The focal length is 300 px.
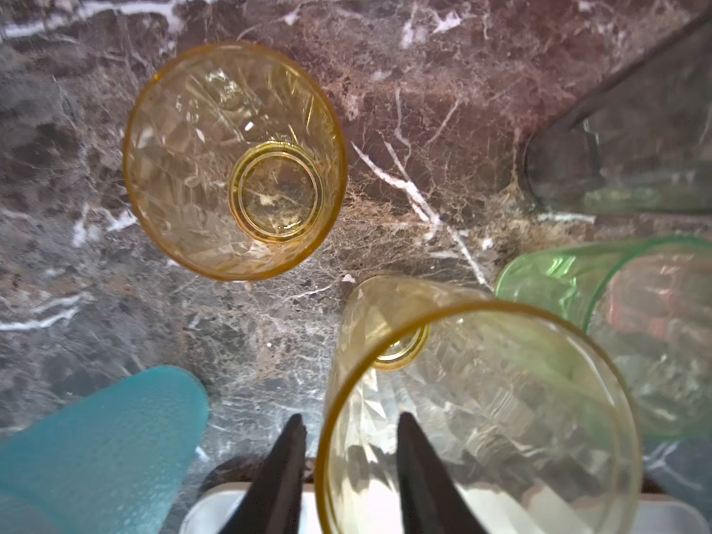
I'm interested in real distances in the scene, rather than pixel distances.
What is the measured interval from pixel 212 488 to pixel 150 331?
0.360 feet

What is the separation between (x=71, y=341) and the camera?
200 millimetres

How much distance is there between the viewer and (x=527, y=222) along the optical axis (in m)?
0.217

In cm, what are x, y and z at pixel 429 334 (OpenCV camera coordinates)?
(5.2, 4.4, 21.7)

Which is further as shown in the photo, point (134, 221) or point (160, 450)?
point (134, 221)

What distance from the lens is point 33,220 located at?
19.1cm

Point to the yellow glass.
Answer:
(507, 393)

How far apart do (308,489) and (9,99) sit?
12.29 inches

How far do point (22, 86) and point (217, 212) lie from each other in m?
0.143

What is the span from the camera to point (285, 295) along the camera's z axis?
0.208 m

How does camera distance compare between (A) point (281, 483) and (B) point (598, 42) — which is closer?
(A) point (281, 483)

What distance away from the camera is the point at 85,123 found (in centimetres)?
18.8

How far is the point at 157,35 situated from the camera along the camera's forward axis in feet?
0.612

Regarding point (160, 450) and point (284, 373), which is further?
point (284, 373)

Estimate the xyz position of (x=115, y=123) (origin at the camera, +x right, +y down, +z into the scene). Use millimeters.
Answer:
(-158, -88, 190)

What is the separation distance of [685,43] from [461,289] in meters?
0.147

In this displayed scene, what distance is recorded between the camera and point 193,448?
18.3 cm

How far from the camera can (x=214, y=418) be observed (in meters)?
0.212
